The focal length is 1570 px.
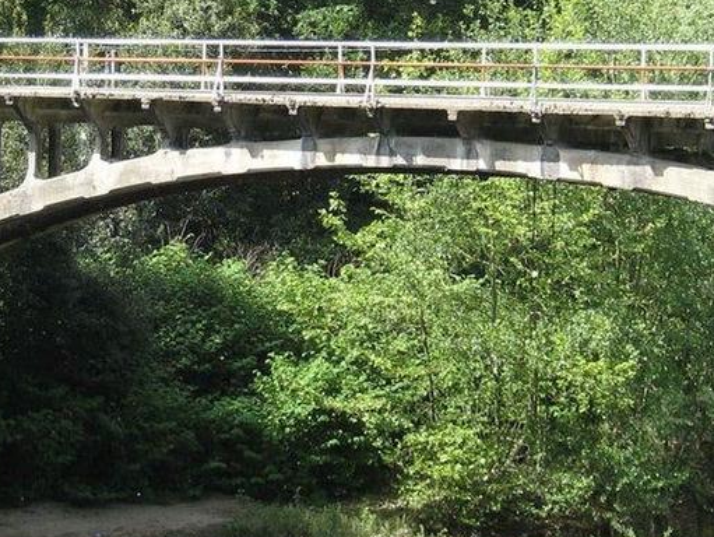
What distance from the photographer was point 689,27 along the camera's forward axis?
28461 millimetres

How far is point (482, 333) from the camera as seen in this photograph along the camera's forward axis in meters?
27.0

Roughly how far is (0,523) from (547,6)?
1417 cm

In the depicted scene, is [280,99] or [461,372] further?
[461,372]

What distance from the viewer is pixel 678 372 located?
27378 mm

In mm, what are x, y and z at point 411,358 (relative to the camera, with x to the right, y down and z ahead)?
(986, 1621, 28461)

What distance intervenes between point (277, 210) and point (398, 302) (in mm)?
9269

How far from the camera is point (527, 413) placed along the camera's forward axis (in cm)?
2739

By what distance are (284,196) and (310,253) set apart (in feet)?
6.07

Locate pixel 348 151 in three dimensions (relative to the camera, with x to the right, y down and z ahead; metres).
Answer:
(-0.13, -1.75, 23.36)

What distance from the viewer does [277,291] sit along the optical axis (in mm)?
32398

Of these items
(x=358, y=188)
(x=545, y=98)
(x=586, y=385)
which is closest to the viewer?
(x=545, y=98)

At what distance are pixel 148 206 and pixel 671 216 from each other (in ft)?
42.5

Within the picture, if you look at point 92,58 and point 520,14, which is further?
point 520,14

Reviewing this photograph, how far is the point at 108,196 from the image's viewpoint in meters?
25.2

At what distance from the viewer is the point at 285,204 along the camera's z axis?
36538 mm

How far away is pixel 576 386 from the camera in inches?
1063

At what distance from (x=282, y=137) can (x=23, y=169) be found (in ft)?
29.5

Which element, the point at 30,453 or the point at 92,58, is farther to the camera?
the point at 30,453

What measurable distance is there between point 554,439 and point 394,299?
368cm

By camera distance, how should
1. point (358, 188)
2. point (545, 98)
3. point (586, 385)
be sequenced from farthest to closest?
point (358, 188)
point (586, 385)
point (545, 98)

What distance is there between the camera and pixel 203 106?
24.4 meters

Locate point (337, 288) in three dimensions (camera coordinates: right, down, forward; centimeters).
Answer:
(-38, 39, 3042)
